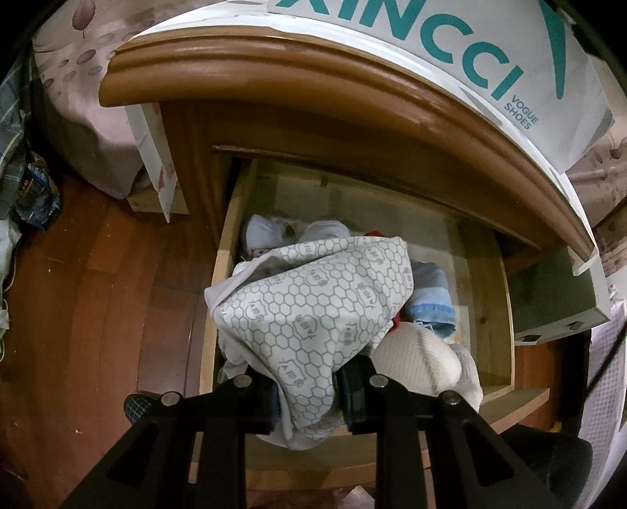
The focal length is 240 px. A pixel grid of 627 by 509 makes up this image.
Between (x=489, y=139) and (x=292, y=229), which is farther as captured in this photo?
(x=292, y=229)

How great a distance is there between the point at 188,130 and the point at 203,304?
0.43 metres

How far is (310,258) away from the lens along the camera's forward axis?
0.12m

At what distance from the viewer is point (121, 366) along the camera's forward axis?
38.1cm

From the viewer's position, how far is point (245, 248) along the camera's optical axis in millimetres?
219

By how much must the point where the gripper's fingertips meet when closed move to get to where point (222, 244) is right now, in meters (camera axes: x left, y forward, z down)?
(0.072, 0.060, -0.055)

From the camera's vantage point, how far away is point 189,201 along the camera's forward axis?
0.19 m

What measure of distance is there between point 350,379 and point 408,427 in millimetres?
33

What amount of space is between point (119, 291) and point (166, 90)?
55.4 centimetres

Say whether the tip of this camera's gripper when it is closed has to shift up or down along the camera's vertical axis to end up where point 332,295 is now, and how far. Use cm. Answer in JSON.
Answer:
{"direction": "up", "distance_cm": 2.4}

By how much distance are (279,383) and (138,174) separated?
470 mm

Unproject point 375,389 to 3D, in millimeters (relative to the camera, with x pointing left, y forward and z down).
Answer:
(-23, 78, 44)

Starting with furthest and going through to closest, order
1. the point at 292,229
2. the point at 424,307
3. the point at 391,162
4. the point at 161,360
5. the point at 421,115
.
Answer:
1. the point at 161,360
2. the point at 292,229
3. the point at 424,307
4. the point at 391,162
5. the point at 421,115

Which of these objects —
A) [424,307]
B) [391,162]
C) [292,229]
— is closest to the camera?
[391,162]

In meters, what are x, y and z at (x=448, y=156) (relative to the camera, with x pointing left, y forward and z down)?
(-0.065, 0.091, -0.053)

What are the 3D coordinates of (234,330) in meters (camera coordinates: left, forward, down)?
(0.032, 0.096, 0.026)

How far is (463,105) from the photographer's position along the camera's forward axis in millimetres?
75

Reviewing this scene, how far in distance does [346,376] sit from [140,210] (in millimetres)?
644

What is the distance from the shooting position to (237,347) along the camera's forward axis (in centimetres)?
9.8

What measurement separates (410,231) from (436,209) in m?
0.08

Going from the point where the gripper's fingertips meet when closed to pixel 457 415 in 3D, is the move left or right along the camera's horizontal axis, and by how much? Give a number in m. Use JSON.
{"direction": "right", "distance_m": 0.049}

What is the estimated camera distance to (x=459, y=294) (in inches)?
12.52

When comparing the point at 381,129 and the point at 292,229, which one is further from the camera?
the point at 292,229

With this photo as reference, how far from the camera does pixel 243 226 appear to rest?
8.92 inches

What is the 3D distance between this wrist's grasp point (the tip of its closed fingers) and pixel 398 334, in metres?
0.10

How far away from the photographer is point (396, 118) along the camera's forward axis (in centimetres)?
7.8

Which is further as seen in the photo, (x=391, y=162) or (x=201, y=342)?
(x=201, y=342)
